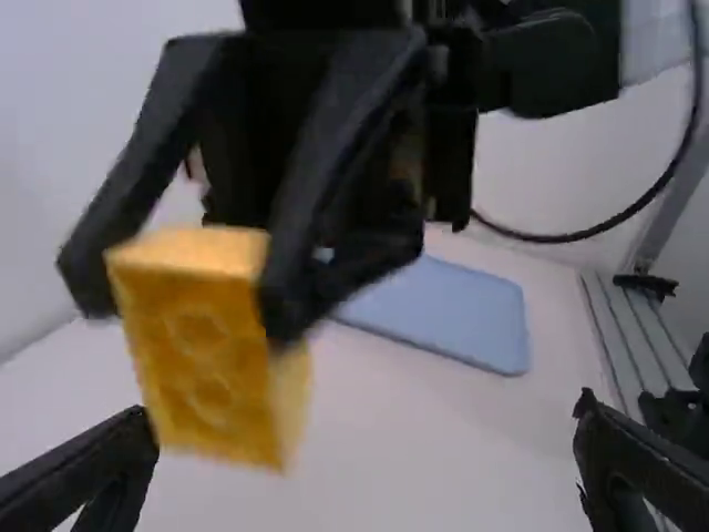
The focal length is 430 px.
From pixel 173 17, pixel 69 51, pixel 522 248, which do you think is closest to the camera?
pixel 69 51

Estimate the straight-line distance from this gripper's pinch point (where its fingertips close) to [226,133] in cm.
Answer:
8.5

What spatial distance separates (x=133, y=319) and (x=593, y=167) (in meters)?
0.922

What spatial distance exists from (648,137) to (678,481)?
2.972 ft

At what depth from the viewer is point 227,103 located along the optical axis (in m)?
0.118

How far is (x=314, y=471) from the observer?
0.404 meters

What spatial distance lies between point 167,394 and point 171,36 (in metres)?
0.652

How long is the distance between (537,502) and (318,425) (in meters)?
0.229

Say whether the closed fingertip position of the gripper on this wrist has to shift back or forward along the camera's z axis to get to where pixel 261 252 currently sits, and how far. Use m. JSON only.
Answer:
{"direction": "back", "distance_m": 0.020}

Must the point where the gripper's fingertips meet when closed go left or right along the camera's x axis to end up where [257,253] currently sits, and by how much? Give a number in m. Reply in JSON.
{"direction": "left", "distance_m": 0.019}

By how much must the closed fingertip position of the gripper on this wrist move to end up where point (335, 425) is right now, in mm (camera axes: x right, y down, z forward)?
(-31, 129, 361)

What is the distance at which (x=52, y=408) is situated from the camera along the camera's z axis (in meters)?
0.413

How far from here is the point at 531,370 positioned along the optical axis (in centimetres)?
60.0

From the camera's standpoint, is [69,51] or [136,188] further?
[69,51]

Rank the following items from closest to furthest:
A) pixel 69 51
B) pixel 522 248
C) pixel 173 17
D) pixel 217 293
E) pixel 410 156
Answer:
1. pixel 217 293
2. pixel 410 156
3. pixel 69 51
4. pixel 173 17
5. pixel 522 248

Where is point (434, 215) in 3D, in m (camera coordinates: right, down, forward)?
(0.024, -0.019, 0.149)

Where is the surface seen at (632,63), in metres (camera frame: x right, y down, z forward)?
(0.126, -0.097, 0.201)

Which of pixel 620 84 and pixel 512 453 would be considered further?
pixel 512 453

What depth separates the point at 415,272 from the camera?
0.783m

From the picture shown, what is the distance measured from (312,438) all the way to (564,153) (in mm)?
716

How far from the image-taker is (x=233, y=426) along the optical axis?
3.35 inches

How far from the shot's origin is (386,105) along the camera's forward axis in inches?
3.74

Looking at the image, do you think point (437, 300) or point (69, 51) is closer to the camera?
point (69, 51)

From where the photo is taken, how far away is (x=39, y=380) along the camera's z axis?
0.437m

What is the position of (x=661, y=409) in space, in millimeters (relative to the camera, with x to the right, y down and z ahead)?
(351, 164, 504)

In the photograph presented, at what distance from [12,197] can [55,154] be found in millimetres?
65

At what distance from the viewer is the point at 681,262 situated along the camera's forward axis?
88.5cm
